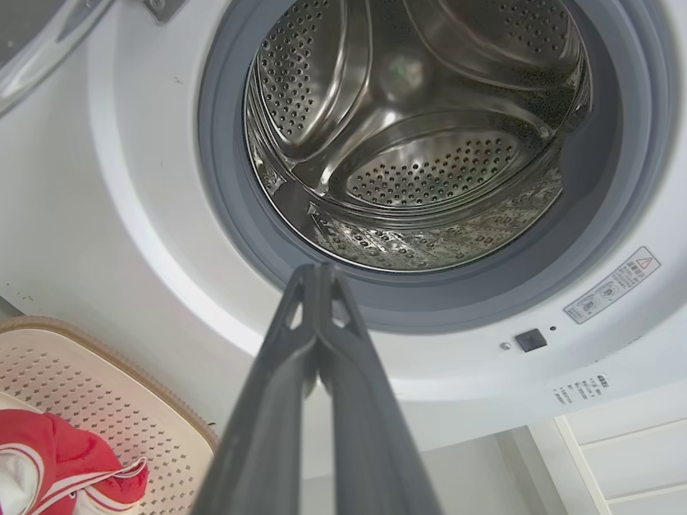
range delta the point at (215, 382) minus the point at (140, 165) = 4.9 inches.
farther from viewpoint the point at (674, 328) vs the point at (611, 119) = The point at (674, 328).
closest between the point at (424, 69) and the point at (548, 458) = The point at (424, 69).
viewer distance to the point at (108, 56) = 11.4 inches.
